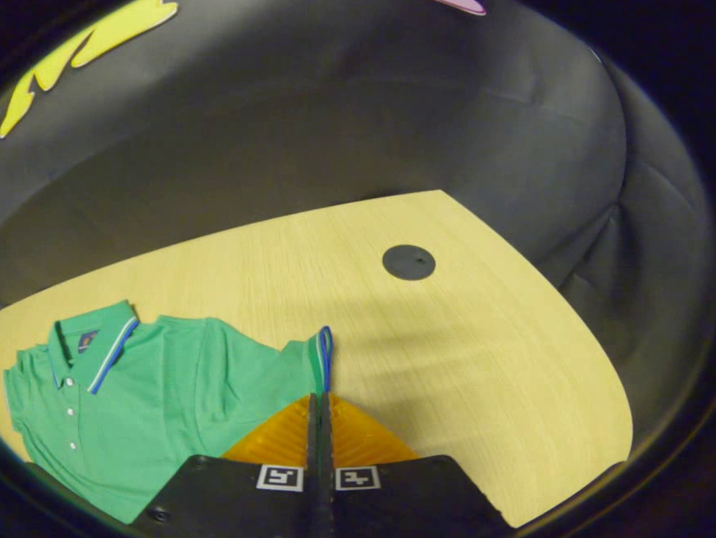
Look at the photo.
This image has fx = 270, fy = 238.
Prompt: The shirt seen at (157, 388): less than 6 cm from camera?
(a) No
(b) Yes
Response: a

